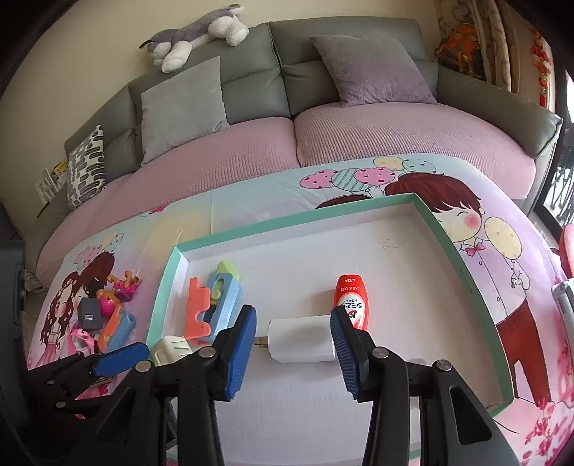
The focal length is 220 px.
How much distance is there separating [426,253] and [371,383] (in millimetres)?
176

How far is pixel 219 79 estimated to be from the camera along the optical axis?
661mm

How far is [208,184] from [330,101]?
62.9 cm

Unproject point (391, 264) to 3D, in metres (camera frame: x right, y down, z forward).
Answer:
(0.097, 0.010, 0.198)

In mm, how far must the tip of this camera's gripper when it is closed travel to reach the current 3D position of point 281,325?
19

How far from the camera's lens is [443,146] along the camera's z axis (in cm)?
36.7

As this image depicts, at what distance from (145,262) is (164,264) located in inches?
1.91

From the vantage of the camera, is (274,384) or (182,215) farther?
(182,215)

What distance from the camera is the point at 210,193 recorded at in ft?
1.246

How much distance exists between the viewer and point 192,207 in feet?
1.173

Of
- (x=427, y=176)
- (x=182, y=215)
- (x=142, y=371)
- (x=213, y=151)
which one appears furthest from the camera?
(x=213, y=151)

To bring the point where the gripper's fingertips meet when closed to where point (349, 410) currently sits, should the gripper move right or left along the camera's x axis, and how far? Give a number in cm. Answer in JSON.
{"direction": "right", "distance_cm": 4.1}

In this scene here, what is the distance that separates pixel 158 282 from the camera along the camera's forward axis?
257mm

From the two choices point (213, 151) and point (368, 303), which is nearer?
point (368, 303)

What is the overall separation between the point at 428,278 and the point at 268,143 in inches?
19.49

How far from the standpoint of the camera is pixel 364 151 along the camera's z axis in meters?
0.401

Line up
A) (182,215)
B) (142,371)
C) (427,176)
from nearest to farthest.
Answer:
(142,371)
(427,176)
(182,215)

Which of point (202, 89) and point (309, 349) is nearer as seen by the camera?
point (309, 349)

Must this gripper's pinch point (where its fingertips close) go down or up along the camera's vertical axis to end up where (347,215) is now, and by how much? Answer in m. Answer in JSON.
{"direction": "up", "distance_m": 0.078}

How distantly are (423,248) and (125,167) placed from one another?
128.4 cm

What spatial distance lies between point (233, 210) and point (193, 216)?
78 millimetres

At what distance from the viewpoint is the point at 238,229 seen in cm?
23.9

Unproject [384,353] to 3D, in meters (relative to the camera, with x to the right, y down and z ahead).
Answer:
(0.037, 0.039, 0.075)

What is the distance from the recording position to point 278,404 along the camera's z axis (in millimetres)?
141

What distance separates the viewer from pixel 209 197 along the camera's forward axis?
0.367 m

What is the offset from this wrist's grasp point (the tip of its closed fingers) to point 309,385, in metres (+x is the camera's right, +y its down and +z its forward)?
(0.013, 0.064, 0.017)

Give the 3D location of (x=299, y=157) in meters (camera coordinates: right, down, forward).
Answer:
(0.020, -0.223, 0.481)
